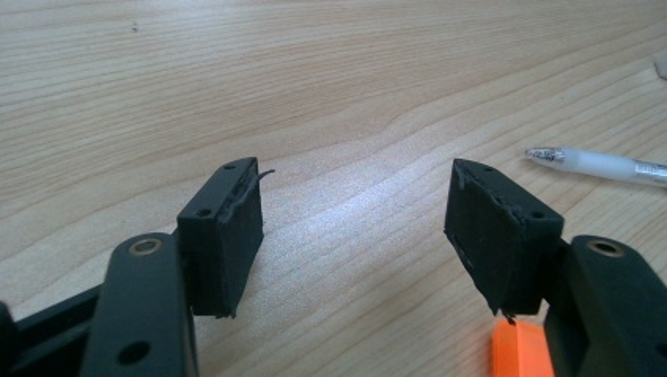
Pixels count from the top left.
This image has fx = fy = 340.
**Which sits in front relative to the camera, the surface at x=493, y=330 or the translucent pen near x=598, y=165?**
the surface at x=493, y=330

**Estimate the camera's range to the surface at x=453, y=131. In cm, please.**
about 16.0 cm

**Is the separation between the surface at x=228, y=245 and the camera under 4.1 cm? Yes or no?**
no

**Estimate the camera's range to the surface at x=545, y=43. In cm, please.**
about 21.6 cm

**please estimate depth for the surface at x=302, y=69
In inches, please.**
about 6.2 in

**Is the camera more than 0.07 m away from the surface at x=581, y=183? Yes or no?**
yes

